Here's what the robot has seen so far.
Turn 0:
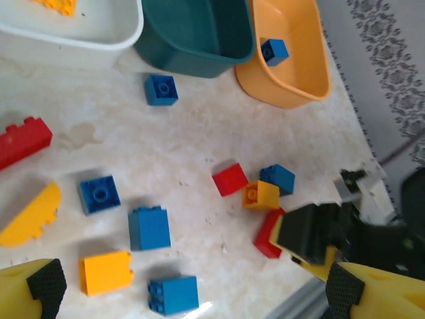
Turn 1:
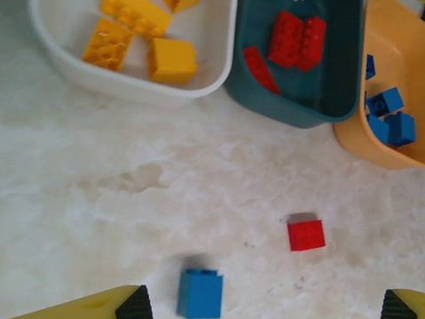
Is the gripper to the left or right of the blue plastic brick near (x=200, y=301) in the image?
right
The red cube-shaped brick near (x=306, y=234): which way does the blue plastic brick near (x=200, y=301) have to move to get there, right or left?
right
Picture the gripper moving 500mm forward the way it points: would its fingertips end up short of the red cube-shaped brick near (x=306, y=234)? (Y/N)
N
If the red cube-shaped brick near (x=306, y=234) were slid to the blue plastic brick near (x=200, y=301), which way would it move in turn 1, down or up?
down
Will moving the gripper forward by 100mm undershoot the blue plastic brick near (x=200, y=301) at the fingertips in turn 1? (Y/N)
Y
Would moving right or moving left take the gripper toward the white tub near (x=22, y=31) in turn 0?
left
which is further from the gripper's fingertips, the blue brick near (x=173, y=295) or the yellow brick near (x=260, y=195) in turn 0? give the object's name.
yellow brick
